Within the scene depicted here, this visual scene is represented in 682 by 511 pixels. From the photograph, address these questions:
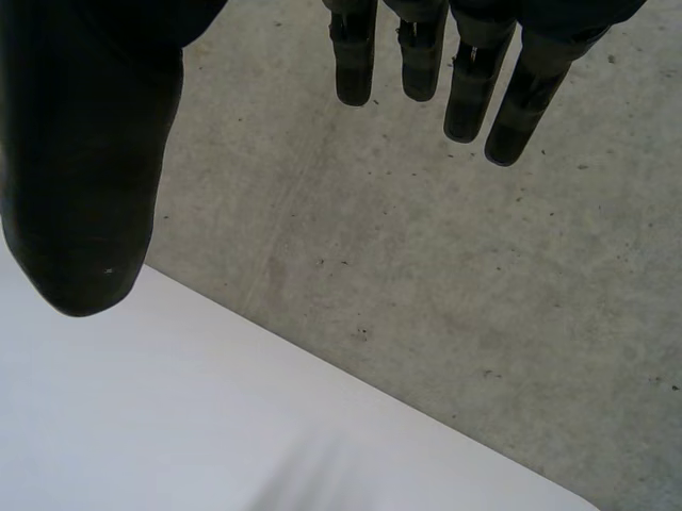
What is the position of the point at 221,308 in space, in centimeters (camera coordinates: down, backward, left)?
(10.0, -74.7, 20.7)

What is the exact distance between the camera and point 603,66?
1.922 feet

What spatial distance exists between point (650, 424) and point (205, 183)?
2.624ft

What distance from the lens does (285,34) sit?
70.2 centimetres

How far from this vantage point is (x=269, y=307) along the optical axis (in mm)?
739

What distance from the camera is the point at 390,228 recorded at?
2.223 feet

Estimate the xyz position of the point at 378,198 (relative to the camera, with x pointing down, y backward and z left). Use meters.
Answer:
(-0.086, -0.679, -0.067)

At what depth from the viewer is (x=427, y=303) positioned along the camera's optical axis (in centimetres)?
67.0

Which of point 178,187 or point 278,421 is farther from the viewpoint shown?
point 178,187

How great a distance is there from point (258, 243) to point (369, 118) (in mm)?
282

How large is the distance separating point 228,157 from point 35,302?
0.37m

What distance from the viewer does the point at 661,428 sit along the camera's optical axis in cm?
59.6

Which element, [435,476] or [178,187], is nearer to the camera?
[435,476]

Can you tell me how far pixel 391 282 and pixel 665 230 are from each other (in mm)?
392

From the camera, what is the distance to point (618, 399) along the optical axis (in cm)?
60.8

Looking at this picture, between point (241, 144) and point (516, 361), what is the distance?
22.68 inches

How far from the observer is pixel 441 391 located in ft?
2.20

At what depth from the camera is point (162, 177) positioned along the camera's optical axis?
2.558 feet

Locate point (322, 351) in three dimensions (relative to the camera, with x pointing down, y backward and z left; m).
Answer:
(0.170, -0.717, 0.026)

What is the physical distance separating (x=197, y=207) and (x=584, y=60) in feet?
2.16

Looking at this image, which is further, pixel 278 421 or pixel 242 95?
pixel 242 95
